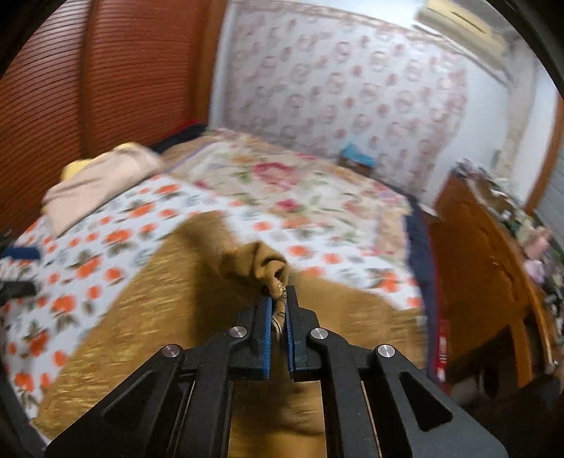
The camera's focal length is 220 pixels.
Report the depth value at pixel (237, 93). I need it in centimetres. 182.8
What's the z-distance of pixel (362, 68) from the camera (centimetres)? 133.1
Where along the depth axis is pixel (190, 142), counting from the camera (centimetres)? 110.0
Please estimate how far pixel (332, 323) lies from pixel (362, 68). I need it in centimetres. 198.4
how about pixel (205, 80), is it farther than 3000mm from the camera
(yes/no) no
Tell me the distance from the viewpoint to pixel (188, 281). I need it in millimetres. 214
